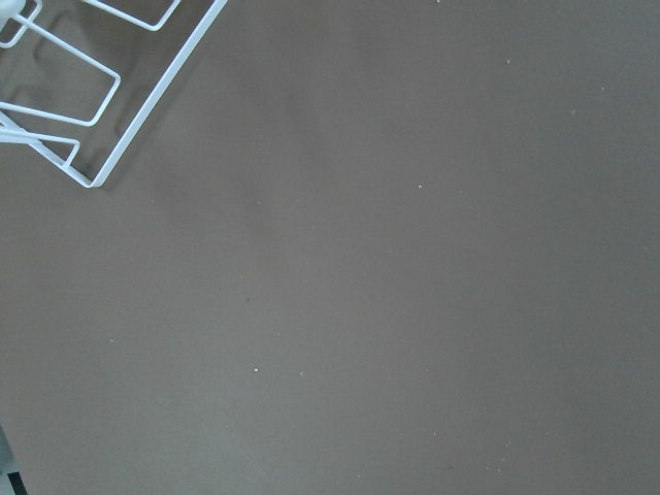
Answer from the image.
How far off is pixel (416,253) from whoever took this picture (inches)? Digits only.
14.8
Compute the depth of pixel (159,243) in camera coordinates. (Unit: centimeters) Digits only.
39.1
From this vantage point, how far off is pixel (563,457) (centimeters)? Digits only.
39.8
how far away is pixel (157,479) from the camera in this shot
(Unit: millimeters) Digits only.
431
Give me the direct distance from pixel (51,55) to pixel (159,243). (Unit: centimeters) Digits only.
16.9
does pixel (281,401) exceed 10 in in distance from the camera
Yes
